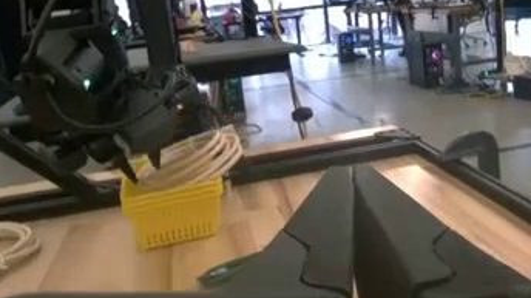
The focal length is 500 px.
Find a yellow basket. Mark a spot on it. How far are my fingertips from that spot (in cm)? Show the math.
Where the fingertips would meet: pixel (353, 188), depth ≈ 10.9 cm
Yellow basket: pixel (173, 215), depth ≈ 58.1 cm
Forward = object depth − fingertip depth = 58.1 − 10.9 = 47.2 cm
Right of the fingertips ≈ -16.2 cm
Down from the fingertips ≈ 11.2 cm
Distance = √(forward² + right² + down²) = √(47.2² + (-16.2)² + 11.2²) = 51.1 cm
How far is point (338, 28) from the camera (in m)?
5.686
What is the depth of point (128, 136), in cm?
49.8
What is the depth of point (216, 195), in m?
0.590
